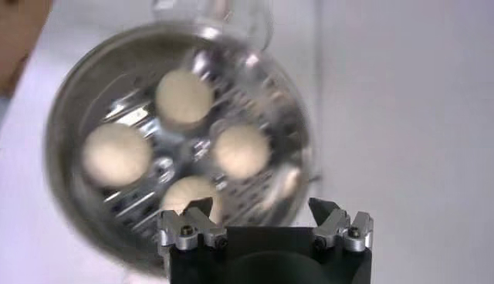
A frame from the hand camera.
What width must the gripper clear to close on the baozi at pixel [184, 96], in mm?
76 millimetres

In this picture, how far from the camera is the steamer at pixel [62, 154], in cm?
26.6 centimetres

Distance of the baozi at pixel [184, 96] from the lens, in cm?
33.7 centimetres

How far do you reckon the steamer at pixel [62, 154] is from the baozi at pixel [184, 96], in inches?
6.0 inches

